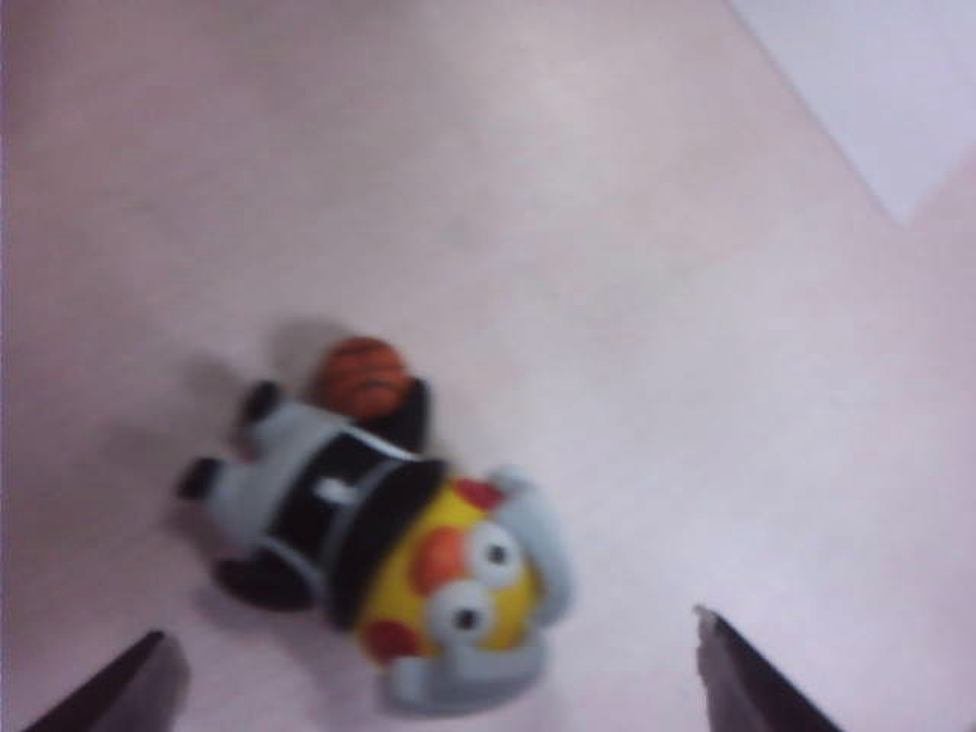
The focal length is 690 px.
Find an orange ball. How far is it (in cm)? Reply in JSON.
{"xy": [363, 380], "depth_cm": 11.3}
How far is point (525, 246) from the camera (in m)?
0.132
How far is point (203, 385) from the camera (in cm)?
11.8
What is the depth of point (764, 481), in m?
0.145
